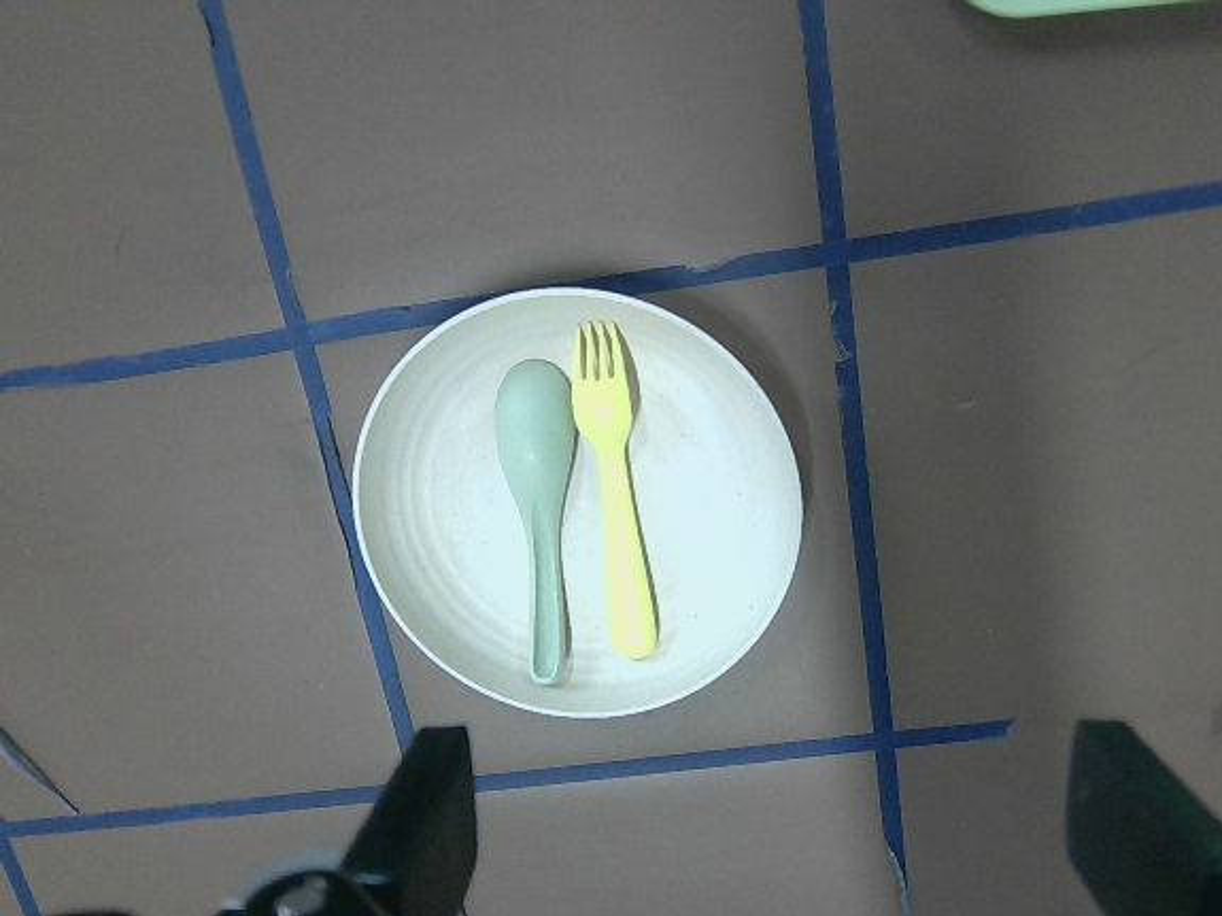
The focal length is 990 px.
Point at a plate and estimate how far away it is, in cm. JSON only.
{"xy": [457, 577], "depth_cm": 47.3}
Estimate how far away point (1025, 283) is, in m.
0.42
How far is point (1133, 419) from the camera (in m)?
0.44
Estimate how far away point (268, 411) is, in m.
0.46
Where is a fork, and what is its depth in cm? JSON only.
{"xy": [621, 513], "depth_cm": 45.0}
